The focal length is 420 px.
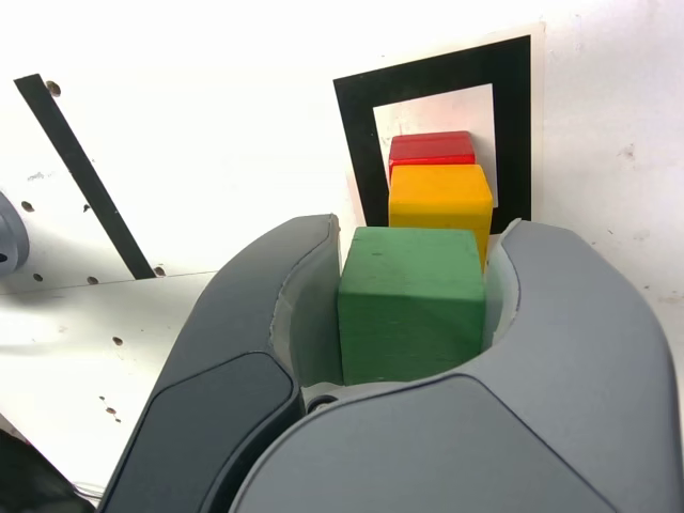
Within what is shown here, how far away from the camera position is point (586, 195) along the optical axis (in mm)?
230

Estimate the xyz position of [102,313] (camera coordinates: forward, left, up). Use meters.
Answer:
(0.352, 0.201, -0.048)

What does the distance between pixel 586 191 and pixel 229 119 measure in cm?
20.5

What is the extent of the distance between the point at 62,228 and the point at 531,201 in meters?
0.32

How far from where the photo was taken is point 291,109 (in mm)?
231

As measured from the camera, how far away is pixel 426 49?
0.20 metres

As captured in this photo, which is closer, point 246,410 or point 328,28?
point 246,410

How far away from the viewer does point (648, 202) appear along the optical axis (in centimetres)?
22.6

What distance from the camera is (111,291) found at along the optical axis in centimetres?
33.5

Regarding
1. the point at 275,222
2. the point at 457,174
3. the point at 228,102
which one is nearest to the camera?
the point at 457,174

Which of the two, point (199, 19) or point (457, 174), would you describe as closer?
point (457, 174)

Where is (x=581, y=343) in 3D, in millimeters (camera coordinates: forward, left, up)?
(65, -38, -14)

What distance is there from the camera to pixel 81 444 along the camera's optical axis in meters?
0.49

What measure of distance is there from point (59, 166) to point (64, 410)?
31.0cm

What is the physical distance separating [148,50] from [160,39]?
0.01 metres

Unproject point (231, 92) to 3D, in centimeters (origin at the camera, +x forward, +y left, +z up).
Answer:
(23.1, 6.0, 9.2)

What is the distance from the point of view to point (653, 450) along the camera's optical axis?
0.169 feet

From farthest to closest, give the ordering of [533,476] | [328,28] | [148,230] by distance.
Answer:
1. [148,230]
2. [328,28]
3. [533,476]

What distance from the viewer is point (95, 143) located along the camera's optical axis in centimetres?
26.3

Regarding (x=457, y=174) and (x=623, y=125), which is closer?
(x=457, y=174)

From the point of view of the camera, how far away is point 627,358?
6.3 cm

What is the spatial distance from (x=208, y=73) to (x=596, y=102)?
0.662 ft

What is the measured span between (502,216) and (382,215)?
71 millimetres
